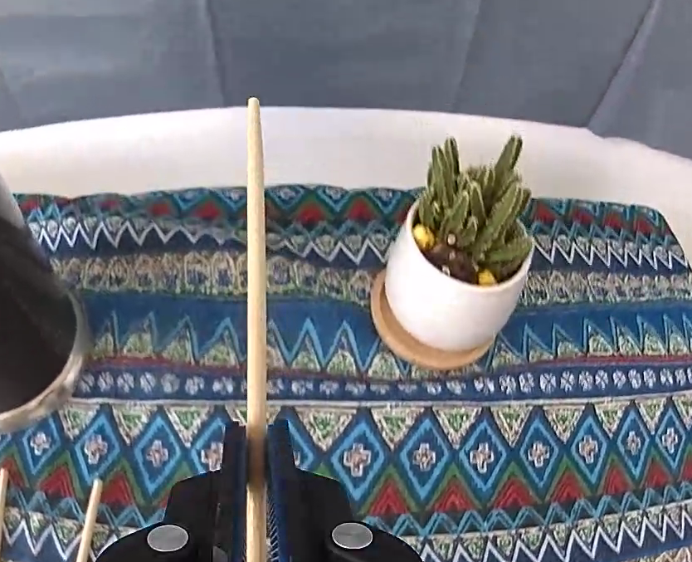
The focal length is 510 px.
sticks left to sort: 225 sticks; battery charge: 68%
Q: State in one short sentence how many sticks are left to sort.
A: There are 225 sticks left to sort.
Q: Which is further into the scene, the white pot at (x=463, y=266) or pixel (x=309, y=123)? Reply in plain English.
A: pixel (x=309, y=123)
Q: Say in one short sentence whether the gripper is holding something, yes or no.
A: Yes, the gripper is holding something.
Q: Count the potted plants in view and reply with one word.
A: One
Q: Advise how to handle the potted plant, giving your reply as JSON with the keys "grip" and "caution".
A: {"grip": "Hold the pot by its sides and keep it upright", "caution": "Avoid touching the green stems, which may be prickly or easily damaged"}
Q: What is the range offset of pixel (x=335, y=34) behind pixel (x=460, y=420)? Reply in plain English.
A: That's about 3.5 inches.
